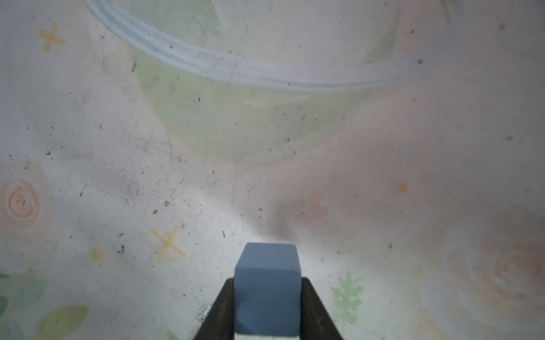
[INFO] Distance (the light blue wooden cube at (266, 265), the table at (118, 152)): 14.8cm
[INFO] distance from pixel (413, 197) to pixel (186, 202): 16.3cm
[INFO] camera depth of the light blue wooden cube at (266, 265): 8.8cm
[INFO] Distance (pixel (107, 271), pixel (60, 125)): 12.0cm
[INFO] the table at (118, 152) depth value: 15.4cm
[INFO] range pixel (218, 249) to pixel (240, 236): 1.9cm
